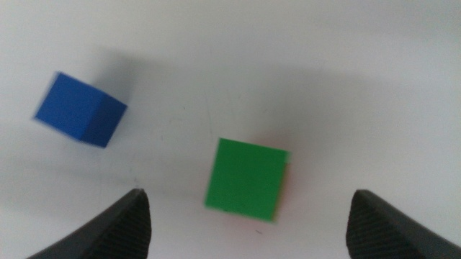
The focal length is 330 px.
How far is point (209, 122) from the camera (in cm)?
33.1
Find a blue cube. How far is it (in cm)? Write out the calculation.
Pixel: (79, 110)
Edge pixels: (68, 134), (93, 87)
Span in pixels = √((93 − 68)² + (134 − 87)²) = 53 px
Actual span ≈ 4.7 cm
Depth = focal length × actual span / span in pixels = 330 × 4.7 / 53 = 29.3 cm
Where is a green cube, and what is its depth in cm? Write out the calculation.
Pixel: (248, 169)
Edge pixels: (239, 213), (254, 144)
Span in pixels = √((254 − 239)² + (213 − 144)²) = 71 px
Actual span ≈ 4.7 cm
Depth = focal length × actual span / span in pixels = 330 × 4.7 / 71 = 21.8 cm
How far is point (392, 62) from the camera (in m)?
0.326
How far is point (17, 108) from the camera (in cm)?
35.3
